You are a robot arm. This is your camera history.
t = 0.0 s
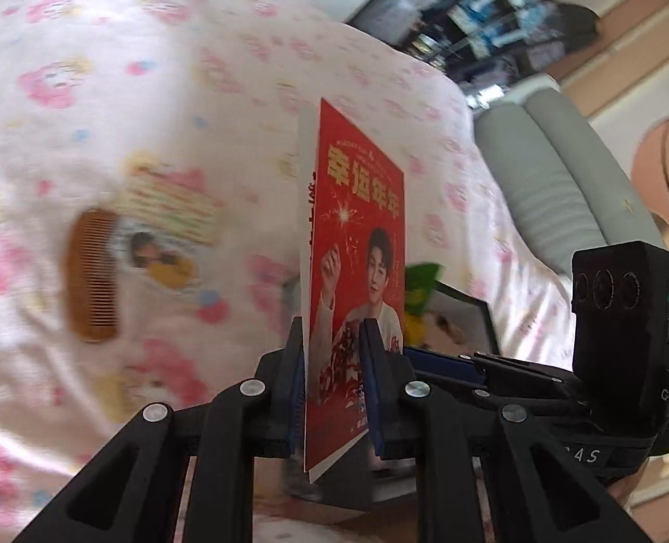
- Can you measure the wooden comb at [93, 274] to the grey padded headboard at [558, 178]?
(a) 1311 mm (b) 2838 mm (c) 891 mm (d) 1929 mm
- a
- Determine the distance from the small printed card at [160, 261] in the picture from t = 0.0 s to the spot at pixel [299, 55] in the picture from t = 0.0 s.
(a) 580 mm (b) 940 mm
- a
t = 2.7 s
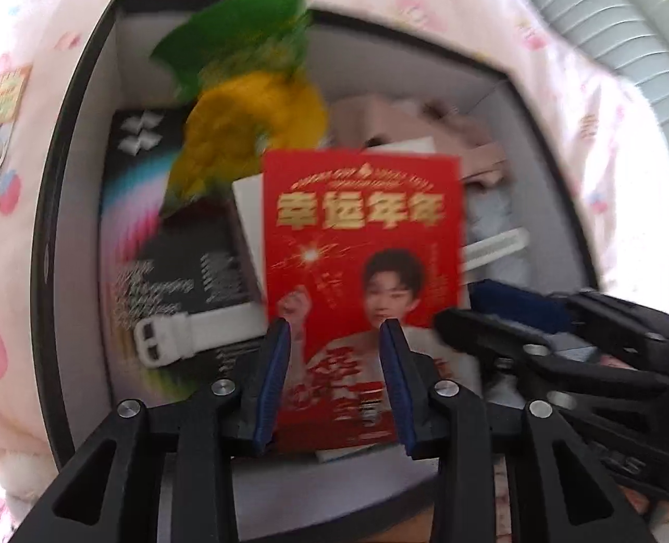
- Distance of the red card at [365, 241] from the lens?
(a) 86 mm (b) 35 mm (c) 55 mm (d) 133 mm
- d
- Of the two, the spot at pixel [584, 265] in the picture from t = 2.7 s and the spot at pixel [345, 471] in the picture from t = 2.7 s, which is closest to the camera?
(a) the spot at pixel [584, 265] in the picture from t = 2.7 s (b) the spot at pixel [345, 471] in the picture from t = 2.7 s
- b
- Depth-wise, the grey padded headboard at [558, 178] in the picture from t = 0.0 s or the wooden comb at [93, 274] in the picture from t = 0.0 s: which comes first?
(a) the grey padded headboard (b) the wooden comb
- b
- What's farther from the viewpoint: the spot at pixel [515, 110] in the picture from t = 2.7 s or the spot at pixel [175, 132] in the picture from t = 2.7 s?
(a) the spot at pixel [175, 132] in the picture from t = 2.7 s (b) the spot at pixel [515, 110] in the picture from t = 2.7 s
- b
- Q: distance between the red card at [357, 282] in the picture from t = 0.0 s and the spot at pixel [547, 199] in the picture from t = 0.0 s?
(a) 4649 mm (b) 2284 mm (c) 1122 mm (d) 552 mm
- c
